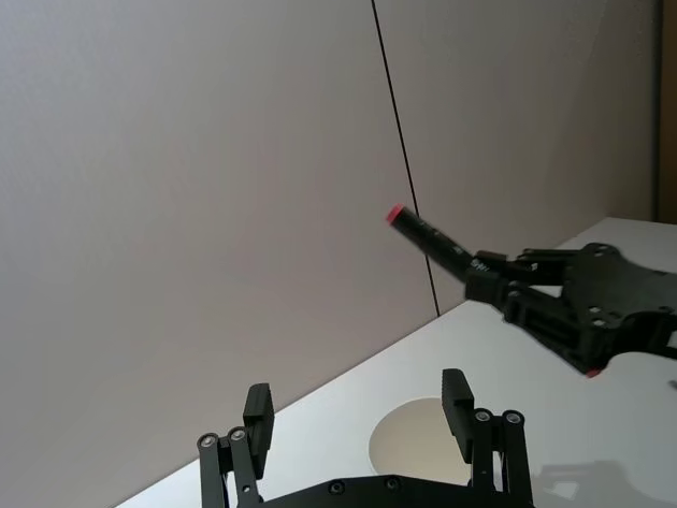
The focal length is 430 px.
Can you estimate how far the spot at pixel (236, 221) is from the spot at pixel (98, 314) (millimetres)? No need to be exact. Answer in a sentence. The spot at pixel (98, 314) and the spot at pixel (236, 221) are 161mm apart.
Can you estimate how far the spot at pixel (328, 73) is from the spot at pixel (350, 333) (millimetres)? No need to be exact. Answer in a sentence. The spot at pixel (350, 333) and the spot at pixel (328, 73) are 322mm apart.
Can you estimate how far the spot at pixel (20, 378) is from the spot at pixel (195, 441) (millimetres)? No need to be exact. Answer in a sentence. The spot at pixel (195, 441) and the spot at pixel (20, 378) are 188mm apart.
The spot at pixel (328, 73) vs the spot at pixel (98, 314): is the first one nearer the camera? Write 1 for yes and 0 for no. 0
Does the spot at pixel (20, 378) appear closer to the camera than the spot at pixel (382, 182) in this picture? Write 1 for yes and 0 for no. 1
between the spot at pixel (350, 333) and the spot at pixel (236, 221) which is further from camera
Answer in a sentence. Checking the spot at pixel (350, 333) against the spot at pixel (236, 221), the farther from the camera turns out to be the spot at pixel (350, 333).
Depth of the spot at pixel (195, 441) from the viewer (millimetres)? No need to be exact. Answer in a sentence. From the lens, the spot at pixel (195, 441) is about 479mm away.
